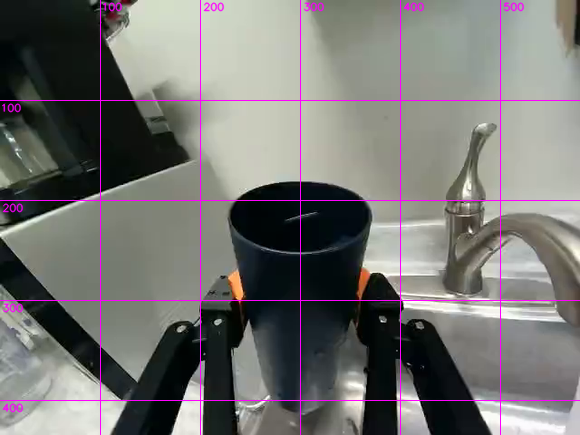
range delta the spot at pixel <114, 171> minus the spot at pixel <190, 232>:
-8.9 cm
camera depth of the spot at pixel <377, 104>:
38.4 cm
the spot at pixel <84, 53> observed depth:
32.9 cm
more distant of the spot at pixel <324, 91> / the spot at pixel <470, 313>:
the spot at pixel <324, 91>
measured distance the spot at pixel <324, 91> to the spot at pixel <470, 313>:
45.6 cm
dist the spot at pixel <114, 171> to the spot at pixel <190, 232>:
16.1 cm
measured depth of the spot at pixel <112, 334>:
32.1 cm
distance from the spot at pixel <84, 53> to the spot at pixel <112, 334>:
44.1 cm
